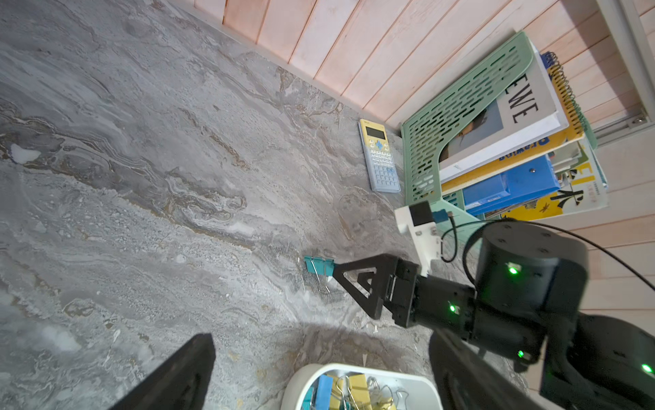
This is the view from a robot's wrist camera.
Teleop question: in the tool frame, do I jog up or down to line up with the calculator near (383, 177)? Down
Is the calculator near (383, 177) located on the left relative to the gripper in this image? No
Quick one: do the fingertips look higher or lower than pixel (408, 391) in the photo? Higher
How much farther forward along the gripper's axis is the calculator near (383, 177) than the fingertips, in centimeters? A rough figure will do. 41 centimeters
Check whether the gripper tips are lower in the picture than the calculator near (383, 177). Yes
